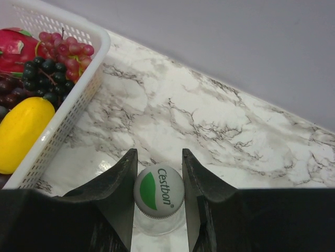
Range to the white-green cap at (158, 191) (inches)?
roughly 4.4 in

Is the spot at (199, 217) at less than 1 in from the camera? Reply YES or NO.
NO

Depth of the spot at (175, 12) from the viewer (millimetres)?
roughly 325 mm

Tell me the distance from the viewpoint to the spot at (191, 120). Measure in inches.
roughly 15.1 in

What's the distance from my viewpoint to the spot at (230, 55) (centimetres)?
roughly 34.7 cm

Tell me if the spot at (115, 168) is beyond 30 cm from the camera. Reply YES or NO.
NO

